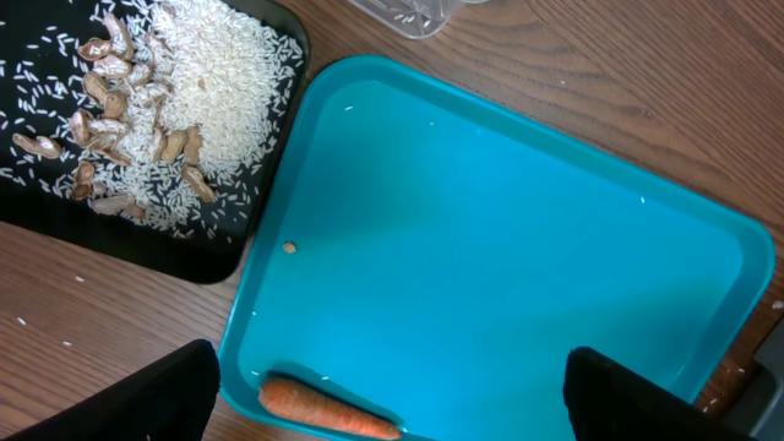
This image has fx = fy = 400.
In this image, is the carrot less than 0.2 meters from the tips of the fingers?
no
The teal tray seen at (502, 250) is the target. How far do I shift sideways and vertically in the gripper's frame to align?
right 0.089 meters and down 0.090 meters
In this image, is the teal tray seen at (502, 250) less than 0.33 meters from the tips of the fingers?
yes
